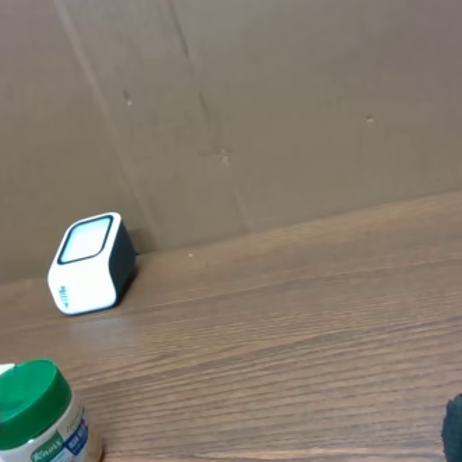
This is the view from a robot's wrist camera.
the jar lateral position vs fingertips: Left: 124 millimeters.
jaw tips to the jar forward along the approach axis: 150 millimeters.
